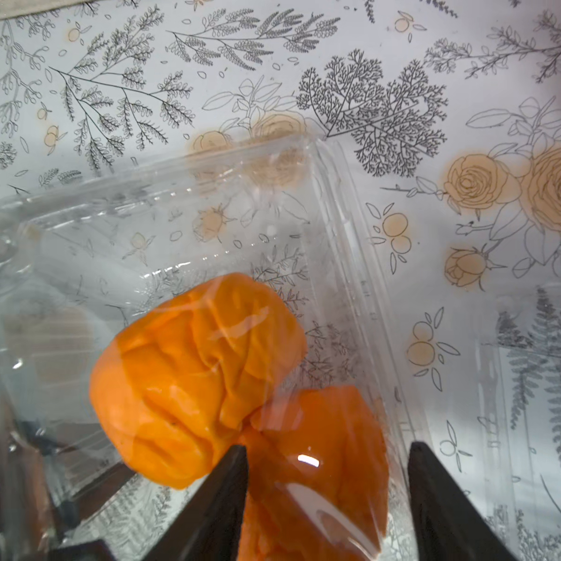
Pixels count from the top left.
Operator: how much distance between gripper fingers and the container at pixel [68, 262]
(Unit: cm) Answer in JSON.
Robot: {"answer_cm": 20.5}
